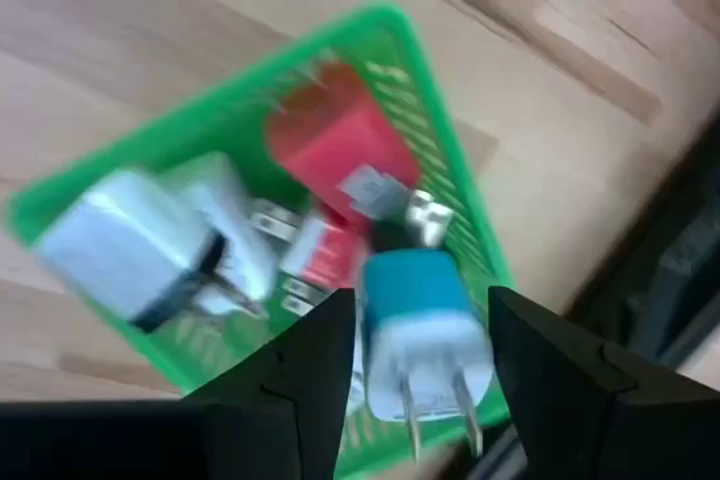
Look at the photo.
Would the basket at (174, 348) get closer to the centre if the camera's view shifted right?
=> no
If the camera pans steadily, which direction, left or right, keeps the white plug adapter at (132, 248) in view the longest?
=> left
